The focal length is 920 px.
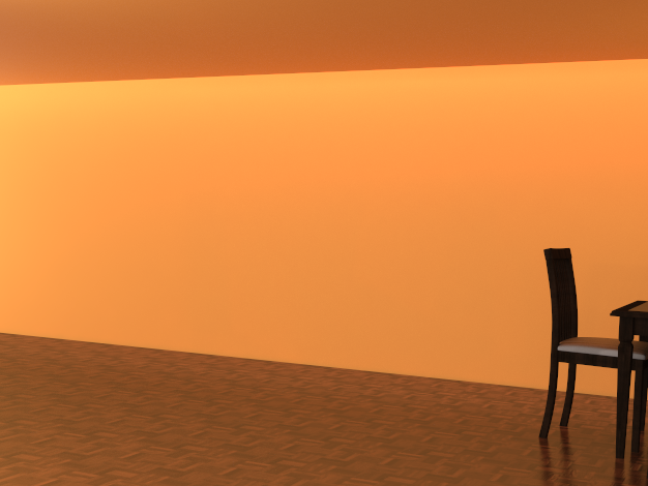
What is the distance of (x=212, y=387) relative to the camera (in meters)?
4.79

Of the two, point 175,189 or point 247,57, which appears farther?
point 175,189

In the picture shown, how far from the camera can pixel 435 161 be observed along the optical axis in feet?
17.4

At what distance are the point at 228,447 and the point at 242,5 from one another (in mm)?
1726

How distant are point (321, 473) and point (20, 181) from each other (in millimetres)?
4339

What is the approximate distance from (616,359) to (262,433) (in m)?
1.47

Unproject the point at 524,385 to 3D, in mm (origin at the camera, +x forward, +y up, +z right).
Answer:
(5051, -794, 1118)

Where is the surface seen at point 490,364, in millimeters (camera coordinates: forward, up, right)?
(5142, -689, 942)

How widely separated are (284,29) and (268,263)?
2.02 metres

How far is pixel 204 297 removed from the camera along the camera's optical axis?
601cm

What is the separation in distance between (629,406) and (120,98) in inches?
152

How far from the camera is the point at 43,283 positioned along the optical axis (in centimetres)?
662

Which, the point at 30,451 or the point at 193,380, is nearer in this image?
the point at 30,451

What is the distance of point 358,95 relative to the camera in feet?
18.1

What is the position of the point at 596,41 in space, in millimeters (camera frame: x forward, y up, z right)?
(4037, 888, 1203)

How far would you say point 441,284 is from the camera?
17.3 ft

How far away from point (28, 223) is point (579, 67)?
3986 mm

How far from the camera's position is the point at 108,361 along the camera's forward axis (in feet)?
18.3

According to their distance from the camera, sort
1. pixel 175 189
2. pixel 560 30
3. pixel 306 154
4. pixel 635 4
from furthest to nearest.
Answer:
1. pixel 175 189
2. pixel 306 154
3. pixel 560 30
4. pixel 635 4

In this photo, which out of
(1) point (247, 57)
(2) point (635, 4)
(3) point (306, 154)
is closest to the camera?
(2) point (635, 4)

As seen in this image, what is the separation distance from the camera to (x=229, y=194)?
233 inches

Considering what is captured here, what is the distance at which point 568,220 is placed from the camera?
4943mm

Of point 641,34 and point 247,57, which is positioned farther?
point 247,57
